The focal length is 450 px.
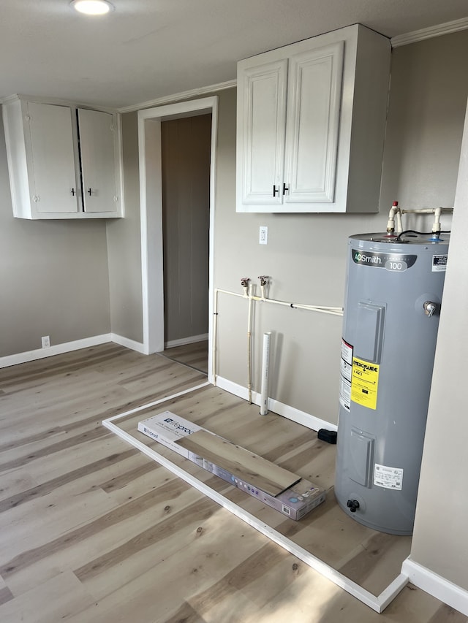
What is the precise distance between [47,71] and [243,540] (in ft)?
10.1

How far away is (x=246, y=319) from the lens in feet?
11.5

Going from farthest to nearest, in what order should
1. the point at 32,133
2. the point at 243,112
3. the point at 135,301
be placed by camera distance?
the point at 135,301, the point at 32,133, the point at 243,112

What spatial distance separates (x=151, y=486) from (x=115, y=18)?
2375 mm

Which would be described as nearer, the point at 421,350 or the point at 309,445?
the point at 421,350

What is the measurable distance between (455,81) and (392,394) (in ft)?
5.13

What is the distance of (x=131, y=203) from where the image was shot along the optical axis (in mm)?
4418

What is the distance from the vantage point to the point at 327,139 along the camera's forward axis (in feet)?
8.01

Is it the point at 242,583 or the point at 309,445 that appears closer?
the point at 242,583

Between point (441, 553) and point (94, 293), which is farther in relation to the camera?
point (94, 293)

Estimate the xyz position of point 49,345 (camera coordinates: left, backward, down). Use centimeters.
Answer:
(182, -449, 34)

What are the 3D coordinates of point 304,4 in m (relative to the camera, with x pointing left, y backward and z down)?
(-0.31, -2.00, -1.35)

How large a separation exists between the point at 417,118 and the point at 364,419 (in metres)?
1.58

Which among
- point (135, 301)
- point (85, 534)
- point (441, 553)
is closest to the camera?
point (441, 553)

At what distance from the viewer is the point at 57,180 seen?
13.1 feet

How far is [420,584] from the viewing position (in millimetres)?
1869

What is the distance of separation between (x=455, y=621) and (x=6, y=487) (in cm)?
222

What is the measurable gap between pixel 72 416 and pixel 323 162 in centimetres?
243

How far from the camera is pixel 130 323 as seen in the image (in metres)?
4.75

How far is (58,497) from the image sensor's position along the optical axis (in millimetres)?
2412

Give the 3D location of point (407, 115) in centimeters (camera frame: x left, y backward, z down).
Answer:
(-92, -242, -104)

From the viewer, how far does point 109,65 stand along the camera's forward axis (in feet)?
9.47

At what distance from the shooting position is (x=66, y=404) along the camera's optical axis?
350 centimetres
